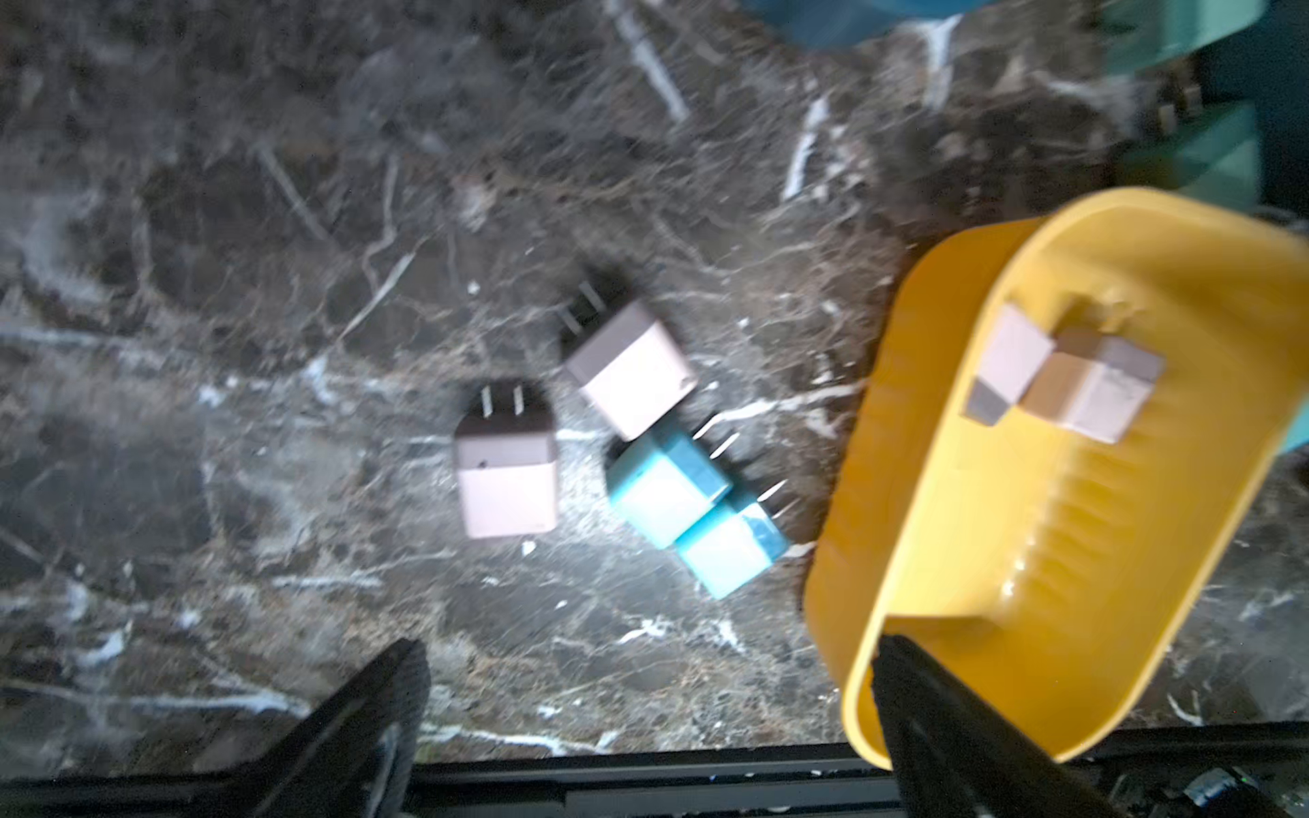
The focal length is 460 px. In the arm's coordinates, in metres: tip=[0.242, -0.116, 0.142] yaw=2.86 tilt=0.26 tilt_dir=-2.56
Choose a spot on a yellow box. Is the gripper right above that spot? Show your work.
Yellow box: pixel (1062, 566)
Spot straight below the gripper: (598, 436)
Offset right in the image ≈ 0.256 m
Offset up in the image ≈ -0.081 m
Image right, in the arm's axes = (cos(yaw), sin(yaw)) = (cos(2.86), sin(2.86)) = (-0.961, 0.278)
Image up, in the arm's axes = (-sin(yaw), cos(yaw)) = (-0.278, -0.961)
Move = offset right * image right + offset up * image up = 0.256 * (-0.961, 0.278) + (-0.081) * (-0.278, -0.961) = (-0.223, 0.149) m
Goal = tip + move = (0.242, -0.116) + (-0.223, 0.149) = (0.019, 0.033) m
Length of the move = sqrt((-0.223)^2 + 0.149^2) = 0.268 m
Lined up (within 0.02 m)? 0.268 >= 0.02, so no
